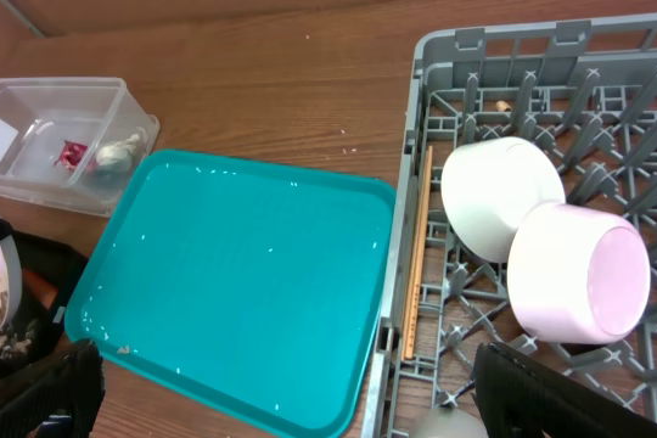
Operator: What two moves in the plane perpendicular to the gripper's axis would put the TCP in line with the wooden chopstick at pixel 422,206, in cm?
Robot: 14.8 centimeters to the right and 10.1 centimeters down
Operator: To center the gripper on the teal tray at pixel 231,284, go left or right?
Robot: left
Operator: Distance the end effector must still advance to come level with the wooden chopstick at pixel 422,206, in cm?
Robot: approximately 33.6 centimeters
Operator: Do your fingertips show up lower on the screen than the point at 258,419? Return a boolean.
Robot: false
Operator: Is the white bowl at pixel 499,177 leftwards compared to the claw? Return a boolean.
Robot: false
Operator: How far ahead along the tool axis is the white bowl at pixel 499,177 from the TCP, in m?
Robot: approximately 0.239 meters
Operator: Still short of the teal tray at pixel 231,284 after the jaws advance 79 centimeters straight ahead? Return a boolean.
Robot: false
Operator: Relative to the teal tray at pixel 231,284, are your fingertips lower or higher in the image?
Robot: lower
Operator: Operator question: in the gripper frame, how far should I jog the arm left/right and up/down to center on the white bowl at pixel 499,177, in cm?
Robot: 17.3 centimeters to the right and 3.4 centimeters down
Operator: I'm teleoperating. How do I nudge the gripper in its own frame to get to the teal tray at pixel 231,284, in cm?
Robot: 7.4 centimeters to the left, 21.1 centimeters down and 34.3 centimeters forward
